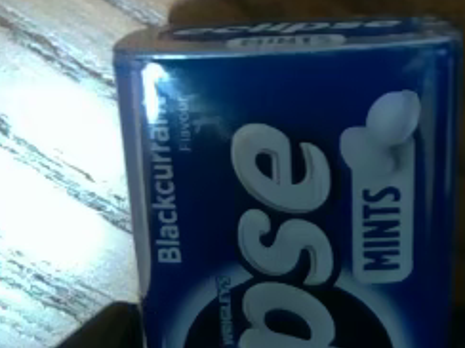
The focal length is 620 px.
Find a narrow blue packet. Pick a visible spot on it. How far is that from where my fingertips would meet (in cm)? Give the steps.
Where the fingertips would meet: at (279, 335), depth ≈ 9.5 cm
Narrow blue packet: at (290, 115), depth ≈ 7.0 cm
Forward = object depth - fingertip depth = 7.0 - 9.5 = -2.5 cm
Right of the fingertips ≈ 0.2 cm
Down from the fingertips ≈ -3.4 cm
Distance = √(forward² + right² + down²) = √((-2.5)² + 0.2² + (-3.4)²) = 4.2 cm
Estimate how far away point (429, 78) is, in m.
0.07
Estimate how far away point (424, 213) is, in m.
0.07
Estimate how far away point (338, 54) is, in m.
0.07
